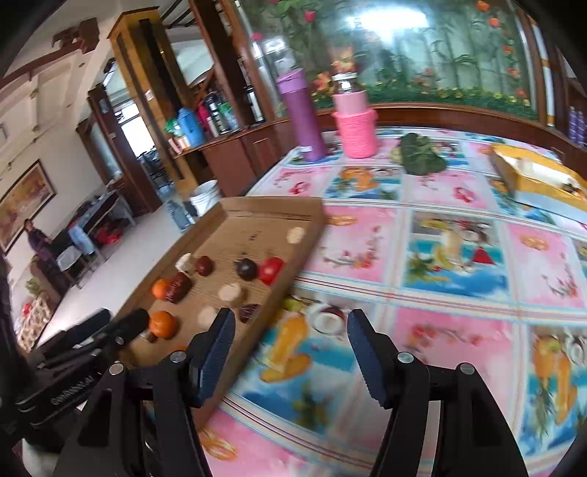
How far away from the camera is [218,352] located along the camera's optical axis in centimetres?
8.5

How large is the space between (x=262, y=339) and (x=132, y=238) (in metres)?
3.381

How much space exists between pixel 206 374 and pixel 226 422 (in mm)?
129

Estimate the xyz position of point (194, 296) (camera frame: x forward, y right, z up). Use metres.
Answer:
(0.270, -0.123, -0.056)

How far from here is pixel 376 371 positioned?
0.235ft

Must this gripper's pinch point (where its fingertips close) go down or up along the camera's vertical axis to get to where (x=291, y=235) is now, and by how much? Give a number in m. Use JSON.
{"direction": "up", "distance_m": 0.058}

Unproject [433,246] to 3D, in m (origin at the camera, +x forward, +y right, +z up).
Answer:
(0.218, 0.162, 0.007)

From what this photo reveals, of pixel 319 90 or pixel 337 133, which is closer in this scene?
pixel 337 133

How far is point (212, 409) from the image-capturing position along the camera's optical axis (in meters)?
0.157

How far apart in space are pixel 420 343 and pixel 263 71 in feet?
5.276

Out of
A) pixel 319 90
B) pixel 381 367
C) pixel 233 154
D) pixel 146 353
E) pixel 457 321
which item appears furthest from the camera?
pixel 233 154

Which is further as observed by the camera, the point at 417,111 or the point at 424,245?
the point at 417,111

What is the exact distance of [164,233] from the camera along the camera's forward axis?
2.372 meters

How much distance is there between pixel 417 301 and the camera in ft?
0.594

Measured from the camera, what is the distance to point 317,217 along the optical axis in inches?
10.55

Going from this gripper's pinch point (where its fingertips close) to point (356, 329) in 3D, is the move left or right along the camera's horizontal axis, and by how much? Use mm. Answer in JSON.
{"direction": "right", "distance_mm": 30}

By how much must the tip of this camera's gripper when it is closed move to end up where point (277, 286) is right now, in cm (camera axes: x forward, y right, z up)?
(8.0, -1.3, 0.5)

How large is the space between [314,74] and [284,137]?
1.616 feet

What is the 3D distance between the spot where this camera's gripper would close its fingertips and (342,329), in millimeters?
81

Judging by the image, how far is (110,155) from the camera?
9.251ft

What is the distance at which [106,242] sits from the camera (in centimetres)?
295.3

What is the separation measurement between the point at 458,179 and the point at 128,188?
4.129m

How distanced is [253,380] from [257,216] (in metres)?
0.258

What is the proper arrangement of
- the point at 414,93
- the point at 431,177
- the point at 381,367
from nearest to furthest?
the point at 381,367, the point at 431,177, the point at 414,93

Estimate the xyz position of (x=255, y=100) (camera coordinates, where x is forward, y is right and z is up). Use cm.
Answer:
(132.3, -25.0, 108.7)

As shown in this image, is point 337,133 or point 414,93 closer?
point 337,133

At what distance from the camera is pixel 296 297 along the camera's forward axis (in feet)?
0.756
